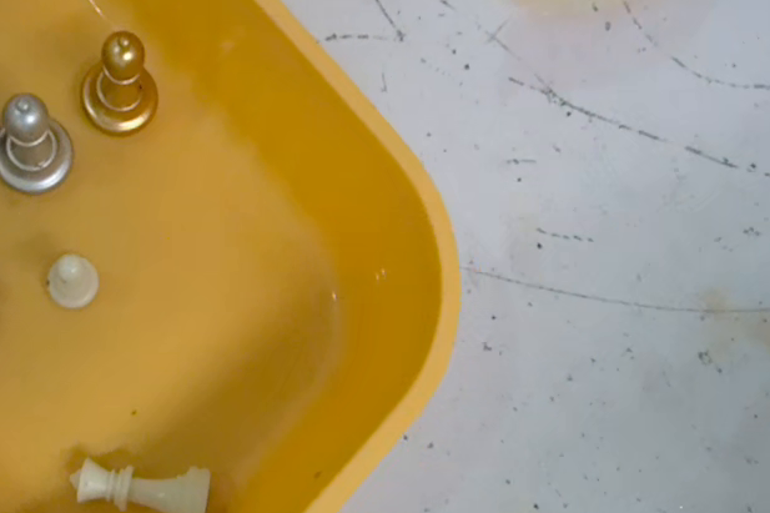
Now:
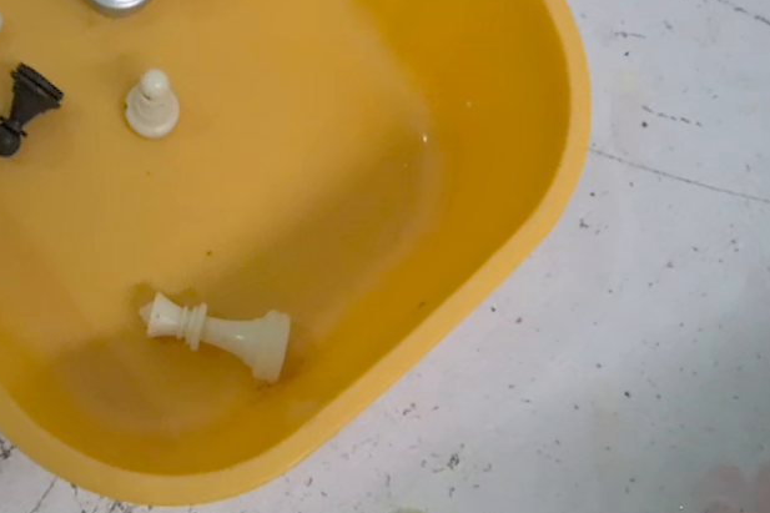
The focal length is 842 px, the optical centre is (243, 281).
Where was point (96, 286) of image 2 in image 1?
[29, 454]
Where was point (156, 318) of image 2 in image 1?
[85, 484]
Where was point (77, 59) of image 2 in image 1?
[2, 240]
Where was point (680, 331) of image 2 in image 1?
[583, 441]
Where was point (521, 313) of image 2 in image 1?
[431, 439]
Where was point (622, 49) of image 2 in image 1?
[514, 176]
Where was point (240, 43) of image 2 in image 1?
[153, 208]
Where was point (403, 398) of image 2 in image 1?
out of view
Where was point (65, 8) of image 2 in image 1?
out of view
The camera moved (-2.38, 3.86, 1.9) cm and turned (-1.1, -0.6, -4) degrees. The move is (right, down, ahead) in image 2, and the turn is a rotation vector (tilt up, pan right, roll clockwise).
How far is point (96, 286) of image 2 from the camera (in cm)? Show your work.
Match in image 1: (29, 454)
Lens distortion: small, but non-square pixels can throw off triangulation
Depth: about 23.9 cm
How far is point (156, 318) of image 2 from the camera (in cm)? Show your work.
Match in image 1: (85, 484)
Lens distortion: small, but non-square pixels can throw off triangulation
Depth: about 23.0 cm
